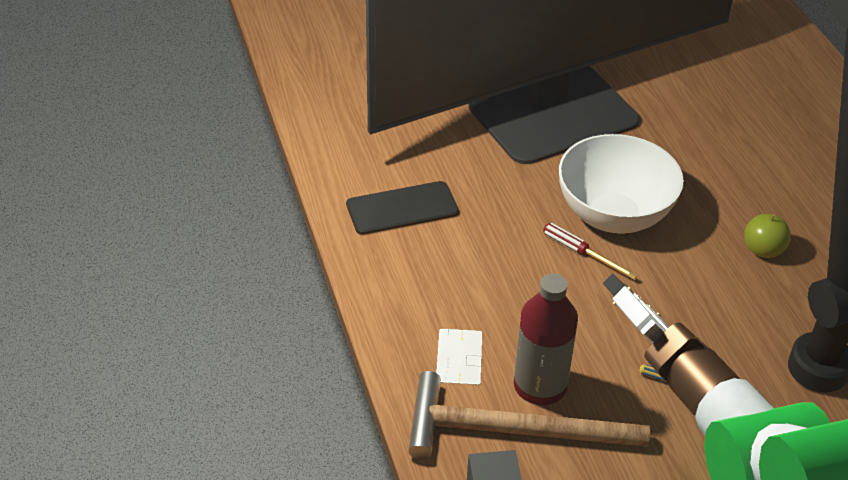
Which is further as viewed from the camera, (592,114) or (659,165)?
(592,114)

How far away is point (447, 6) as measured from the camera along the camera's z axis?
65.36 inches

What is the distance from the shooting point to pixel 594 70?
1970 millimetres

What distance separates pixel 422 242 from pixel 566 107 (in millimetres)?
357

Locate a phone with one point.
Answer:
[401,207]

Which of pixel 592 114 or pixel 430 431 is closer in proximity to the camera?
pixel 430 431

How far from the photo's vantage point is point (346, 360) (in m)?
2.42

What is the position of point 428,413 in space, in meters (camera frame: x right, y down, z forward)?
(0.005, 0.202, 1.468)

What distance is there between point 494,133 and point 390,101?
0.20 m

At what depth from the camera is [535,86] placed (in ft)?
6.13

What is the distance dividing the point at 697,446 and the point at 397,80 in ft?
2.04

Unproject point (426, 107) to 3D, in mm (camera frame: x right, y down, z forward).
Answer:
(3, -185, 1763)

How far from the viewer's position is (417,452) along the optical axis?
144.4cm

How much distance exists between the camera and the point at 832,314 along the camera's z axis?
4.738 ft

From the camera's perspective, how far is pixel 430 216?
1730 mm

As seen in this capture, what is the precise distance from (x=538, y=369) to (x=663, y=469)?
0.18 metres

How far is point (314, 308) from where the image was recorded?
2515 mm

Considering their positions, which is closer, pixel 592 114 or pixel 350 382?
pixel 592 114

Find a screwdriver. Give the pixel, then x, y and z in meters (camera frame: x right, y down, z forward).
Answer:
[580, 247], at (0.209, 0.010, 1.683)
